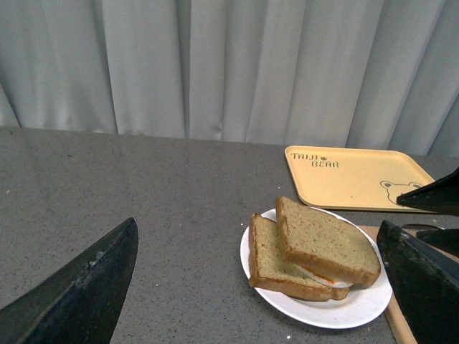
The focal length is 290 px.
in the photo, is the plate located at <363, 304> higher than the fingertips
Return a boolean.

False.

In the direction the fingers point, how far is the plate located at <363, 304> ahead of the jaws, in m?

0.142 m.

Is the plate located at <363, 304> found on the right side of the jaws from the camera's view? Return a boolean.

True

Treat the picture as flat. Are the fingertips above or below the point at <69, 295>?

Above.

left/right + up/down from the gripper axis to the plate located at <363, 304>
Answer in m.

Right 0.154 m / down 0.241 m.

